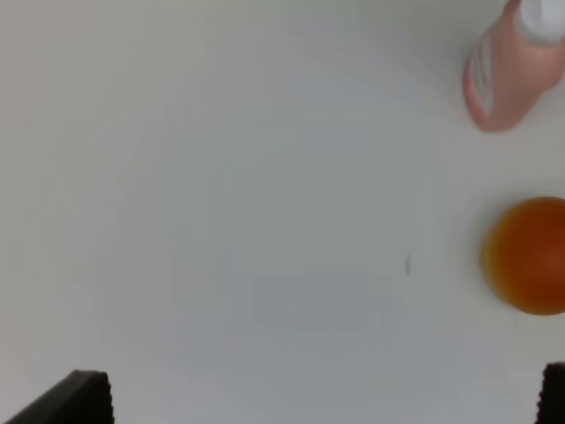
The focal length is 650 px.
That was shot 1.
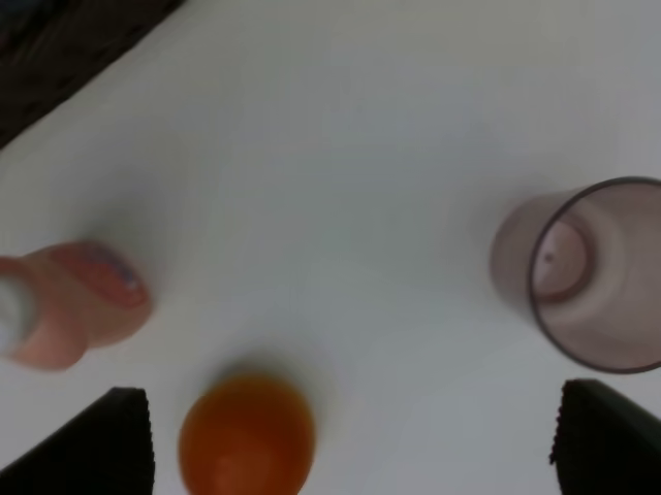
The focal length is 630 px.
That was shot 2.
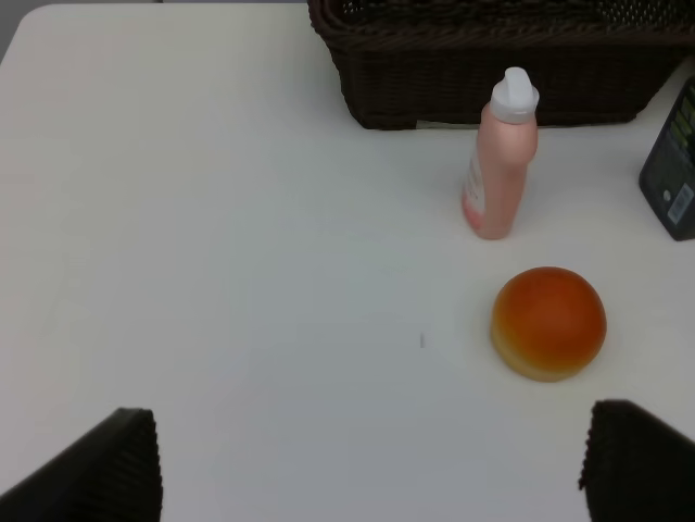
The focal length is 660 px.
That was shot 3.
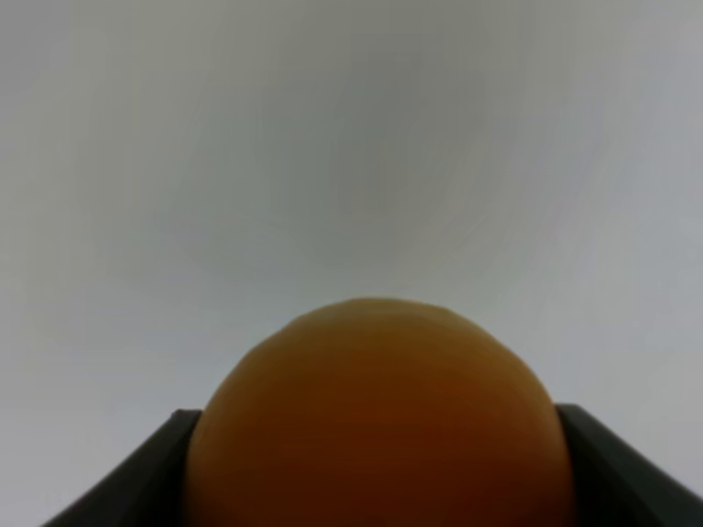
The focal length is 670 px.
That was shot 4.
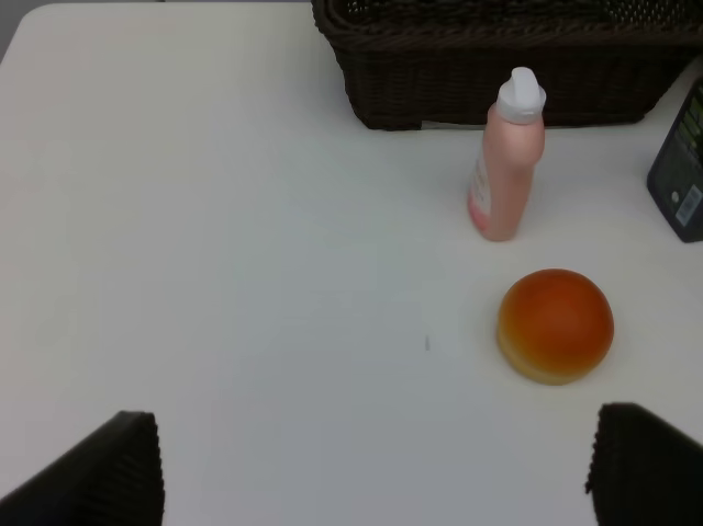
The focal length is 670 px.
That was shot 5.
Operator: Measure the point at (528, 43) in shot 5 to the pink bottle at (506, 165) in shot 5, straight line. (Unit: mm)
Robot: About 84 mm.
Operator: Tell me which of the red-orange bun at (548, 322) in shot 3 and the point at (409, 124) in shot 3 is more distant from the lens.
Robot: The point at (409, 124) in shot 3.
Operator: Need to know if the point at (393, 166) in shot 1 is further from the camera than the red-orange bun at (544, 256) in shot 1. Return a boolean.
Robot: True
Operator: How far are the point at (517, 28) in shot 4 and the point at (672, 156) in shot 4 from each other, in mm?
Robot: About 55 mm.
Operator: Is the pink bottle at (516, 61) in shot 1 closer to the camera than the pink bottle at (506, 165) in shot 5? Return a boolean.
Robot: True
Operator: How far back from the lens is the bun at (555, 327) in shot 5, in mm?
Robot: About 385 mm.
